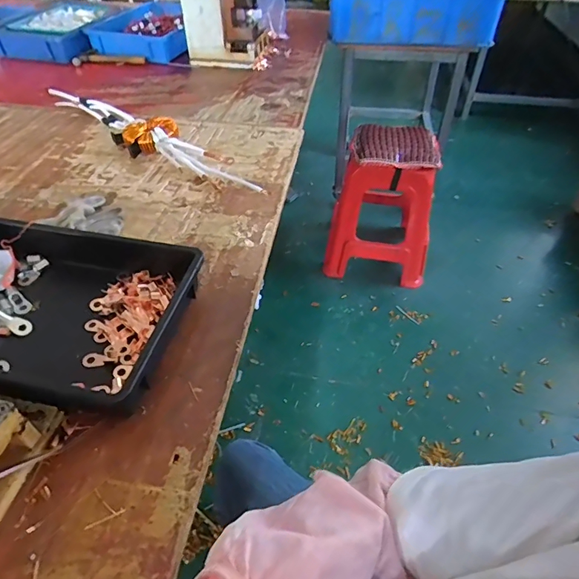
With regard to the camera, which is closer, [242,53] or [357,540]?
[357,540]

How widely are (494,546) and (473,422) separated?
45.90 inches

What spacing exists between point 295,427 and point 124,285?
81.8 centimetres

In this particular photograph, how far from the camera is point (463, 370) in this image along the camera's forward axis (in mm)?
1420

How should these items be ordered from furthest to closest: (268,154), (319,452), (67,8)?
(67,8) → (319,452) → (268,154)

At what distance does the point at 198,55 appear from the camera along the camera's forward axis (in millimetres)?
1375

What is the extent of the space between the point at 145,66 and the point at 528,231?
1.892 meters

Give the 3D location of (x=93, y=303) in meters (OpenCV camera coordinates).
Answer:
(-0.277, 0.019, 0.592)

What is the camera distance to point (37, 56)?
53.77 inches

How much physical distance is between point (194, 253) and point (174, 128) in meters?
0.459

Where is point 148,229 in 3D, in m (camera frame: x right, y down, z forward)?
(-0.244, -0.105, 0.726)

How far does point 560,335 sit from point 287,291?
102.6 centimetres

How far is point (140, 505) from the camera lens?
416 millimetres

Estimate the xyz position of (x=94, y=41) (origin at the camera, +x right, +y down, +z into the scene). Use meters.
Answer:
(-0.647, -0.824, 1.395)

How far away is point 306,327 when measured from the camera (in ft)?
5.158

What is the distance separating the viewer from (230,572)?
0.234 metres

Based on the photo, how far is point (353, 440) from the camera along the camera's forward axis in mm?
1236

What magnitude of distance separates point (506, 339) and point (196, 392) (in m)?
1.342

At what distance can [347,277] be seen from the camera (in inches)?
66.75

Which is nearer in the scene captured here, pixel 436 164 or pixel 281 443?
pixel 281 443

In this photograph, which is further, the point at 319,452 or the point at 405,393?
the point at 405,393

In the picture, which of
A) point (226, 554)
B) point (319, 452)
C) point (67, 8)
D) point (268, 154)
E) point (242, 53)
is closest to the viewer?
point (226, 554)

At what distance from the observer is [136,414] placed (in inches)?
18.95
